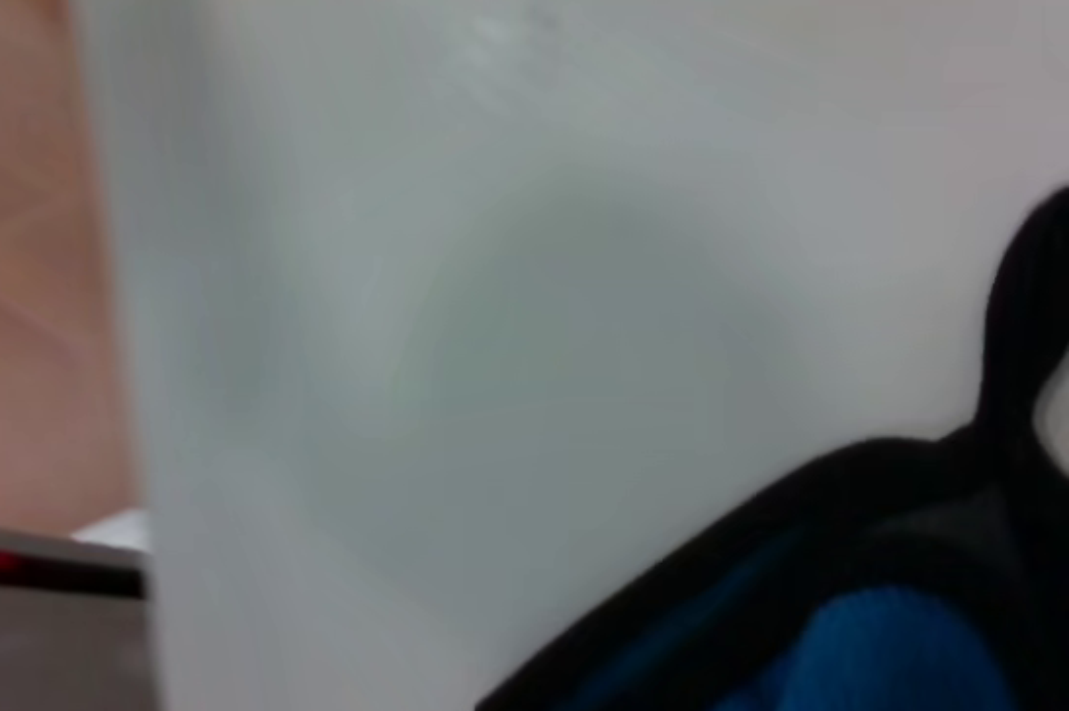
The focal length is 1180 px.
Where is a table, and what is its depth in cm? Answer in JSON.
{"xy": [561, 272], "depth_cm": 24.4}
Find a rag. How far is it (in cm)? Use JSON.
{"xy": [884, 704], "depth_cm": 19.7}
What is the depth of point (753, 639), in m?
0.209
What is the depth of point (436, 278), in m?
0.257
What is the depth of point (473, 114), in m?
0.261
